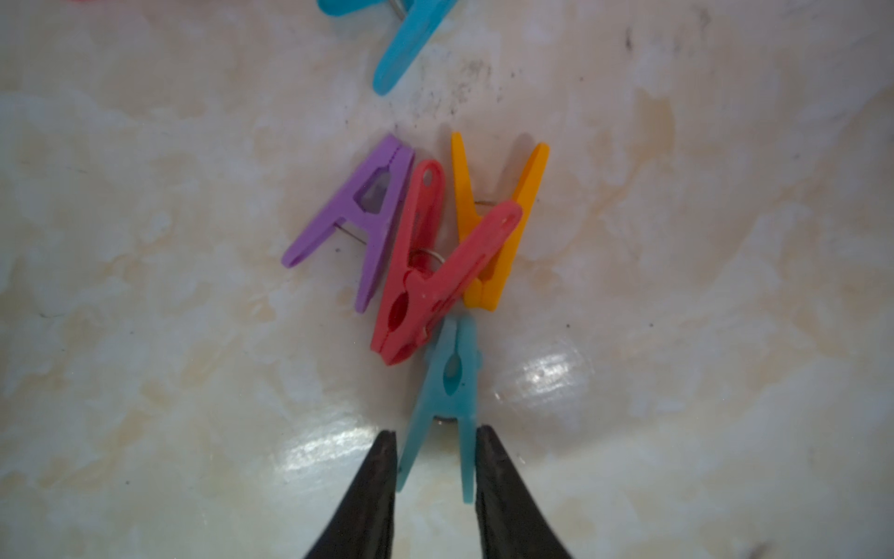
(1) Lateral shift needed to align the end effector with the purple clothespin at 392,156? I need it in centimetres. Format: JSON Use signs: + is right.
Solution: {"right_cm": -1.4}
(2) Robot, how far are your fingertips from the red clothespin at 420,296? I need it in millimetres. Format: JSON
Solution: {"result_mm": 45}
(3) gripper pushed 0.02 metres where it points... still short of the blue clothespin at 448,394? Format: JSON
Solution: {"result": false}
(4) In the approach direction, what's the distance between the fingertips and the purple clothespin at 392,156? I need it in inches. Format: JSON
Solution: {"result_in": 1.4}
